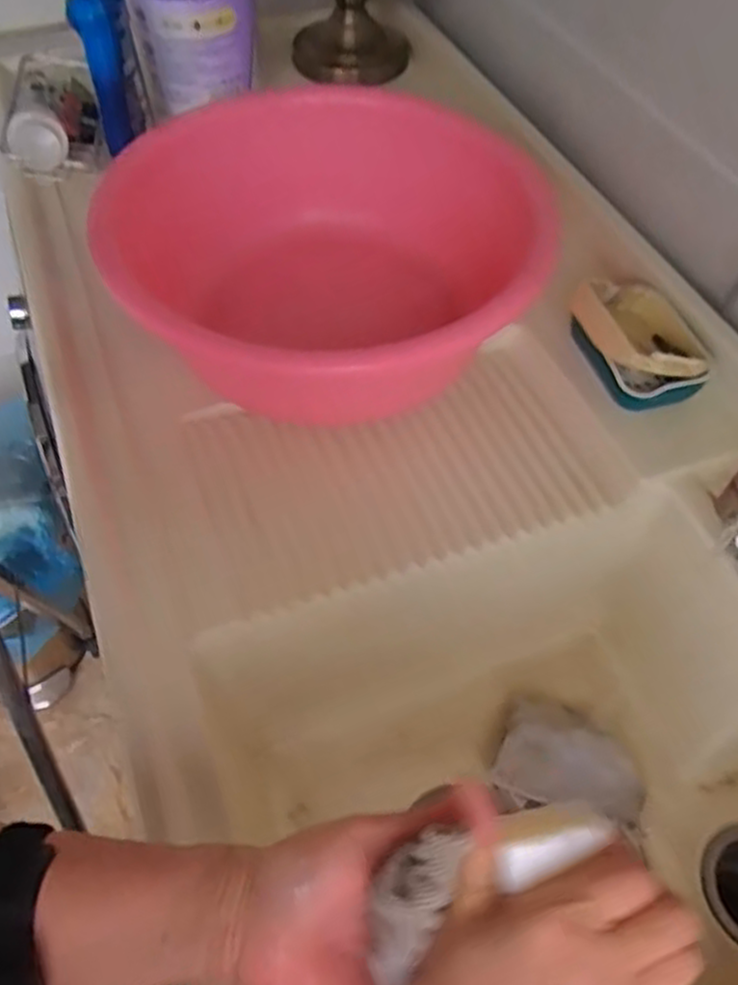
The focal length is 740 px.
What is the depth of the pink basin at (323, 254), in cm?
68.1
